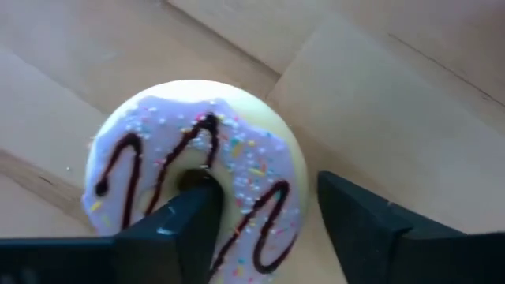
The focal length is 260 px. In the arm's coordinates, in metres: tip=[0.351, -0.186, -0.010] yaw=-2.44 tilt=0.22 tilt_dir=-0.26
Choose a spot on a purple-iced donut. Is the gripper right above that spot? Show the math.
Purple-iced donut: pixel (265, 164)
Spot straight below the gripper: (275, 185)
Error right in the picture: about -0.003 m
Error up in the picture: about 0.015 m
Picture right, in the arm's axes = (cos(yaw), sin(yaw)) = (cos(-2.44), sin(-2.44)) = (-0.764, -0.645)
Picture up, in the arm's axes = (-sin(yaw), cos(yaw)) = (0.645, -0.764)
Move = error right * picture right + error up * picture up = -0.003 * (-0.764, -0.645) + 0.015 * (0.645, -0.764) = (0.012, -0.010) m
New position = tip + move = (0.351, -0.186) + (0.012, -0.010) = (0.363, -0.196) m
Distance to move = sqrt(0.012^2 + (-0.010)^2) = 0.016 m
Lined up (within 0.02 m)? 0.016 < 0.02, so yes
